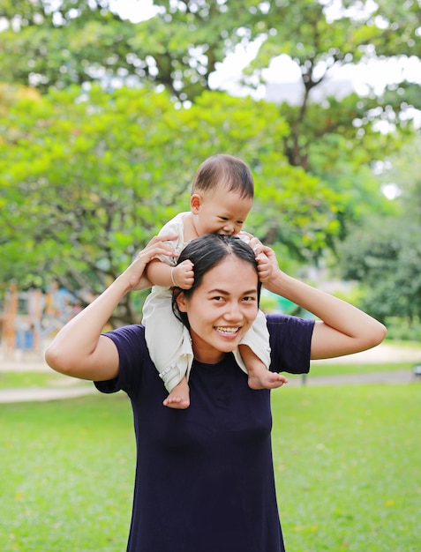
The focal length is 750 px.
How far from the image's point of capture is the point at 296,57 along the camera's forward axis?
36.6ft

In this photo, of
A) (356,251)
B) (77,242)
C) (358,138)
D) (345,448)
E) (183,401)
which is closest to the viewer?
(183,401)

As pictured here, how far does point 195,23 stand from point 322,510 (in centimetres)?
811

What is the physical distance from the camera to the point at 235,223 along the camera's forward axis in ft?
8.32

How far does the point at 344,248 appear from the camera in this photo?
54.0 feet

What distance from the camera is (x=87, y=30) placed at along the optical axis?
11258mm

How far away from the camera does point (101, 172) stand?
9.30 meters

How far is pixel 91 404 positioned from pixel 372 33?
23.7 feet

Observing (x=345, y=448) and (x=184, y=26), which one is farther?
(x=184, y=26)

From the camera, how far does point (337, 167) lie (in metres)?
16.3

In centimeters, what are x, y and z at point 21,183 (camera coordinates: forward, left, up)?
(953, 239, 117)

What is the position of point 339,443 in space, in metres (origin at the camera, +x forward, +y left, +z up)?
(8.90, -1.52, -1.98)

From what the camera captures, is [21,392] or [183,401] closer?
[183,401]

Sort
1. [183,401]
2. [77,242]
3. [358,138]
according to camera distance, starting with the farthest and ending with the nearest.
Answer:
[358,138], [77,242], [183,401]

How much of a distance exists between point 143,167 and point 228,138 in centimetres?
110

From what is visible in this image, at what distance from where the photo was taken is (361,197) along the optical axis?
22.4m

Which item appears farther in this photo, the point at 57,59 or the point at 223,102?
the point at 57,59

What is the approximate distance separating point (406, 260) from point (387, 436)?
708cm

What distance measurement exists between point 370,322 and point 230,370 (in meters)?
0.45

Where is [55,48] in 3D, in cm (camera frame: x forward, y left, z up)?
(1159, 239, 350)

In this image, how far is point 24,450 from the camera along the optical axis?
8.67 m

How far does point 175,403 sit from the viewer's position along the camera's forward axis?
1904mm

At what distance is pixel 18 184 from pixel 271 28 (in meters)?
4.52
